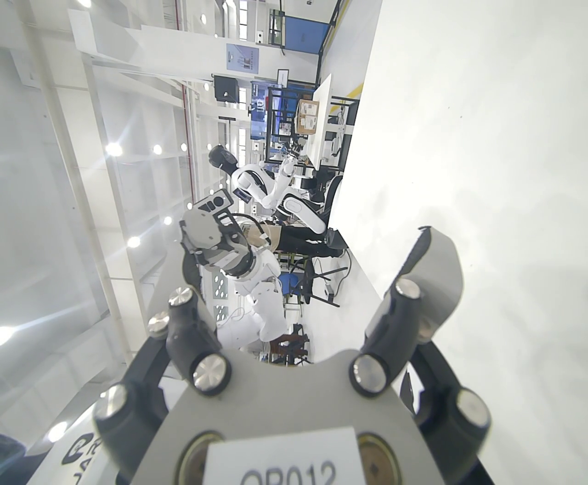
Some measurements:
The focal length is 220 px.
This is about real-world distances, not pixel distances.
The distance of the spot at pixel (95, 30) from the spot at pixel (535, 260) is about 5.798 m.
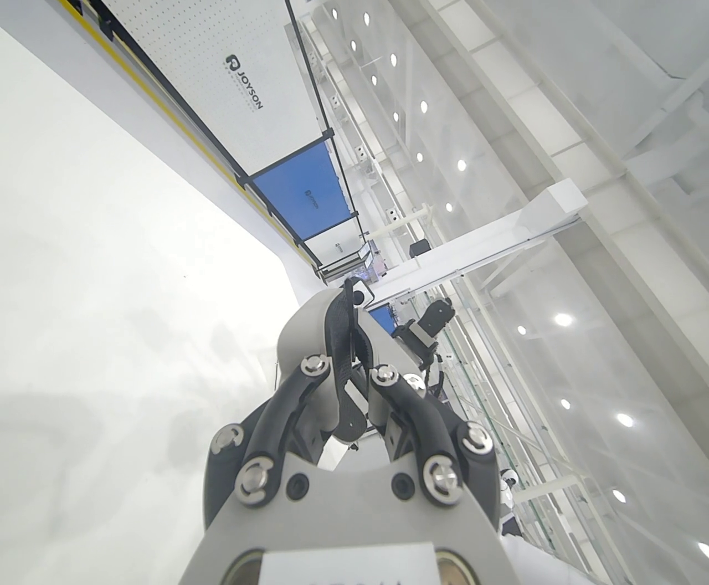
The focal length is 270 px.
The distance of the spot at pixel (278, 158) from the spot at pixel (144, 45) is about 1.002 m.
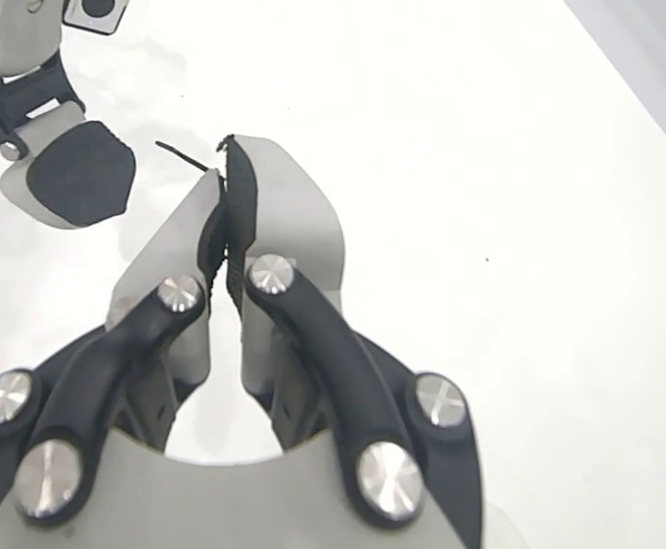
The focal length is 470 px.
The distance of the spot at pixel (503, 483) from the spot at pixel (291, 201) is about 0.332 m.
